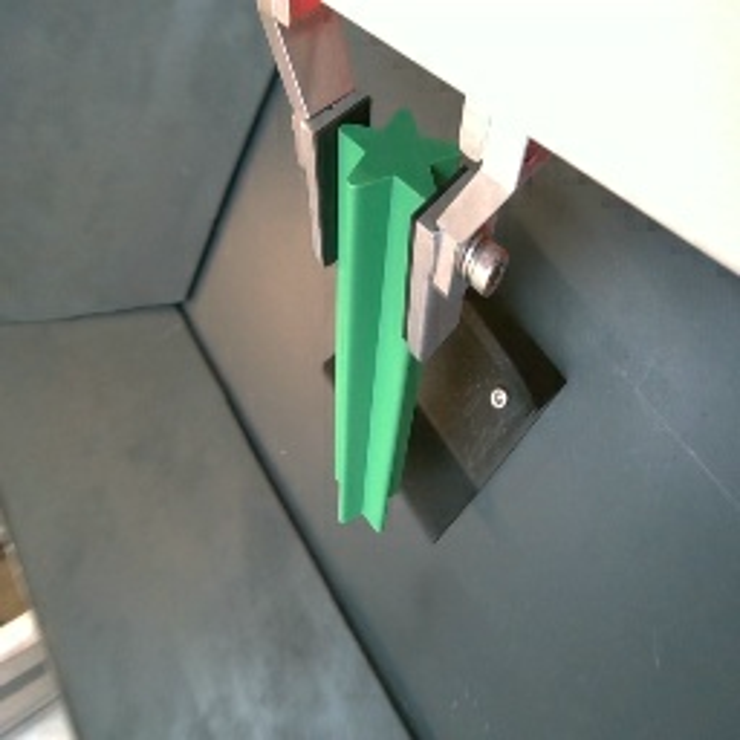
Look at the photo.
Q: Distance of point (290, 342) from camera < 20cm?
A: No.
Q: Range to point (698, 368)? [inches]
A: 9.2in.
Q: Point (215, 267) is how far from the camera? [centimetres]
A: 43.4cm.
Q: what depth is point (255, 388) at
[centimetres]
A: 41.7cm.
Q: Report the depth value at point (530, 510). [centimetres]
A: 28.7cm.
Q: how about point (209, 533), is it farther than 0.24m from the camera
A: Yes.
